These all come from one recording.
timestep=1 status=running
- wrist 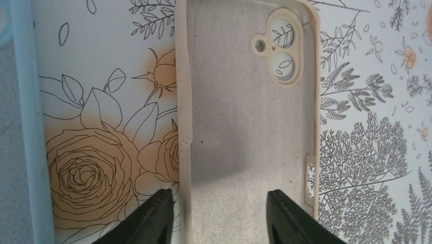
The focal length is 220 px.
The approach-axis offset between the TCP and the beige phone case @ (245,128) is 32 millimeters.
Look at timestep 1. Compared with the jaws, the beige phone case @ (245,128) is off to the right.
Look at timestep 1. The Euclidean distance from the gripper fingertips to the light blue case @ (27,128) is 78 millimeters.
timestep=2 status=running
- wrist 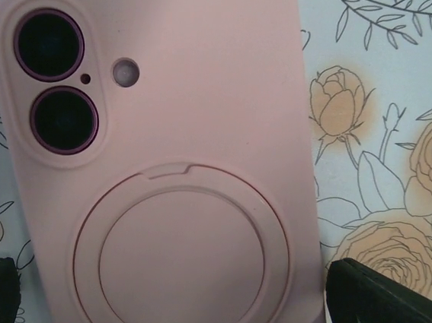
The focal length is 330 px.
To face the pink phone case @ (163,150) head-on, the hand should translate 3 millimeters to the left and 39 millimeters up.
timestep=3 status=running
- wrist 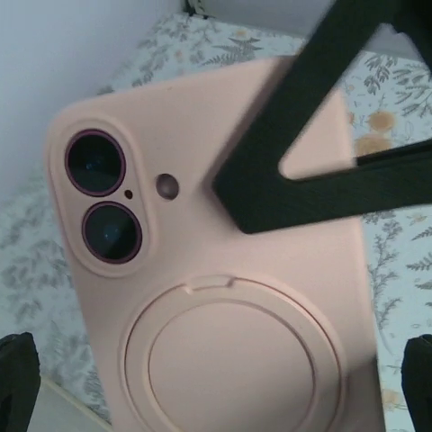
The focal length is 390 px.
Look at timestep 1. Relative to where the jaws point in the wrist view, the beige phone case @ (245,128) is 19 millimeters up.
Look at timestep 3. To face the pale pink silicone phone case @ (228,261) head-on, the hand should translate 1 millimeter to the right and 23 millimeters up.
